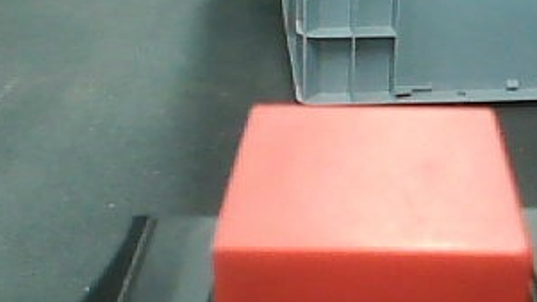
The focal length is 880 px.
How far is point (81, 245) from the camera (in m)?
0.573
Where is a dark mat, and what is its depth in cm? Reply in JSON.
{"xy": [4, 168], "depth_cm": 67.1}
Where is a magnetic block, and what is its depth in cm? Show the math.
Pixel: (373, 293)
Edges: (214, 294), (530, 297)
Apparent size = √((530 - 214)² + (297 - 294)²) = 316 px
Real size ≈ 3.1 cm
Depth = focal length × real size / apparent size = 880 × 3.1 / 316 = 8.6 cm
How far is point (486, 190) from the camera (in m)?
0.095
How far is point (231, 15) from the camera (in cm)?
104.5
